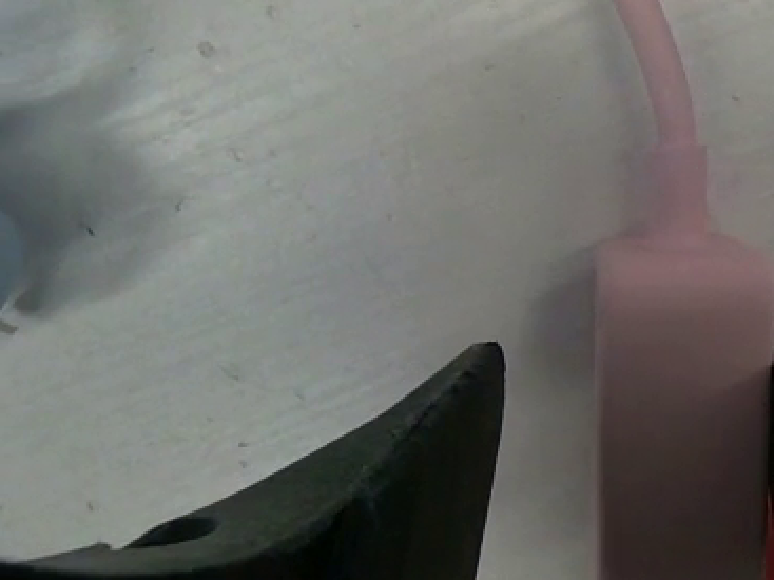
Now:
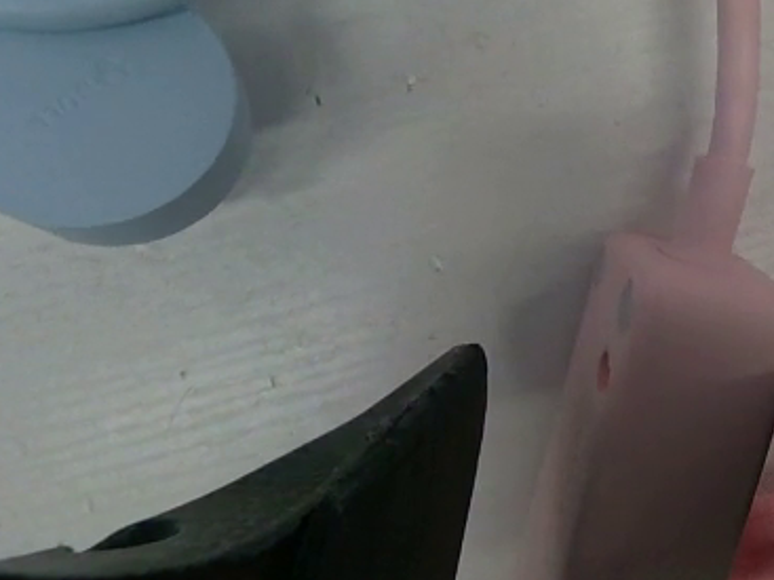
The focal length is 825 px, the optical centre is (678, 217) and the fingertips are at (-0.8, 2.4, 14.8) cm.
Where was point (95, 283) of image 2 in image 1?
out of view
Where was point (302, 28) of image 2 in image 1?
[72, 155]
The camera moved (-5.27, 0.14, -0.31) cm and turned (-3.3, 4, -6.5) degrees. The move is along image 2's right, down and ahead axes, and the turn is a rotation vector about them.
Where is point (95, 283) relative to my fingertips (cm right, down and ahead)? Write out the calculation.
Same point in image 1: out of view, so can't triangulate
Estimated depth ~ 14.4 cm
Right of the camera = (x - centre x) * depth / focal length = (95 - 678) * 14.4 / 825 = -10.2 cm
Down from the camera = (y - centre y) * depth / focal length = (283 - 217) * 14.4 / 825 = 1.2 cm
Offset = (right, down, depth) - fingertips = (-10.2, 1.2, 14.4) - (-0.8, 2.4, 14.8) = (-9.4, -1.2, -0.4) cm
If I closed now, would that point be between the fingertips? no
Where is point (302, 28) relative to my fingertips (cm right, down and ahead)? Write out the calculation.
Same point in image 1: (72, 155)
Lens distortion: small
Without the rotation = (72, 155) rotated by (3.3, -4, 6.5) degrees = (-13, 26)
Disparity in x = -13 - 302 = -315 px
Pixels from centre = -13 - 678 = -691 px
Depth = (focal length * move right - pixels from centre * move ahead) / disparity = (825 * (-5.27) - (-691) * (-0.31)) / (-315) = (-4347.75 - 214.21) / (-315) = -4561.96 / (-315) = 14.5 cm
Right of the camera = (x - centre x) * depth / focal length = (302 - 678) * 14.5 / 825 = -6.6 cm
Down from the camera = (y - centre y) * depth / focal length = (28 - 217) * 14.5 / 825 = -3.3 cm
Offset = (right, down, depth) - fingertips = (-6.6, -3.3, 14.5) - (-0.8, 2.4, 14.8) = (-5.8, -5.7, -0.3) cm
If I closed now, would that point be between the fingertips? no
